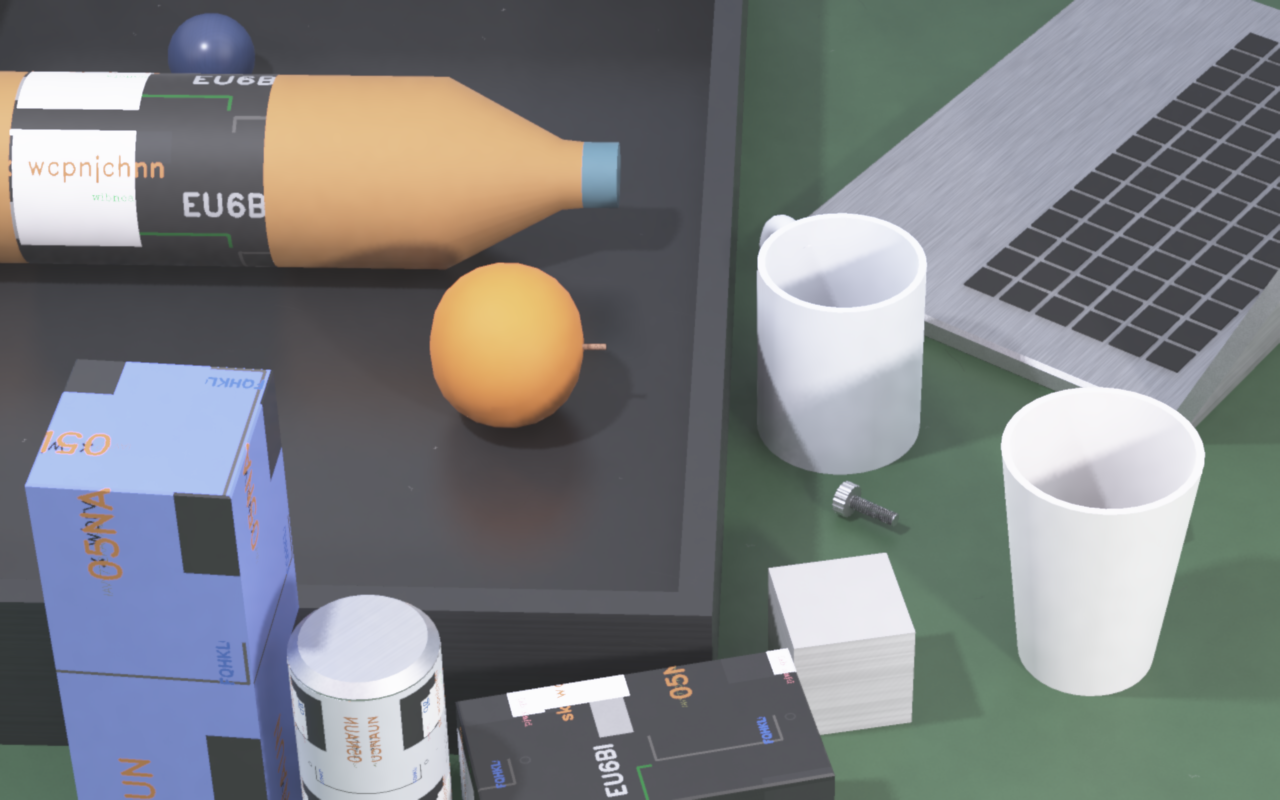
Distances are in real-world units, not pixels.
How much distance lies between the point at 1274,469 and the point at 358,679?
18.57 inches

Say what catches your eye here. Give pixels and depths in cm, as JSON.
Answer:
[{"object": "cup", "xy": [1095, 556], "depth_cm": 126.8}, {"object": "mug", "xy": [839, 358], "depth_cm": 139.7}]

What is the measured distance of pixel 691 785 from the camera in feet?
3.905

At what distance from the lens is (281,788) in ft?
4.031

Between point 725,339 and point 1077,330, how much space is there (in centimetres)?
19.0

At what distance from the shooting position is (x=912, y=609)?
1367 millimetres

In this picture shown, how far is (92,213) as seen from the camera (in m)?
1.507

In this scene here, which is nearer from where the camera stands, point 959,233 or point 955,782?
point 955,782

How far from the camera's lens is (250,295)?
5.051ft

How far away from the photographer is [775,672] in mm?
1236

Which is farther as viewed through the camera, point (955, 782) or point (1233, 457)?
point (1233, 457)

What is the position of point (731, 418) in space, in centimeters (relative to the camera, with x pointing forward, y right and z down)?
(146.7, 4.0, 0.8)

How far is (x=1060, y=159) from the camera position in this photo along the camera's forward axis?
1599mm

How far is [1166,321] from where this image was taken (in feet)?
4.905

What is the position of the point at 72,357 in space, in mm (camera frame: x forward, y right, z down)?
(1505, -254, -19)

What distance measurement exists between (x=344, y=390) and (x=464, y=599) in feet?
0.793

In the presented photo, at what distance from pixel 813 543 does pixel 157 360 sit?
0.316 m

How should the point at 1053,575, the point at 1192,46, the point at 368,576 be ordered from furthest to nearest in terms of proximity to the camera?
the point at 1192,46 → the point at 368,576 → the point at 1053,575
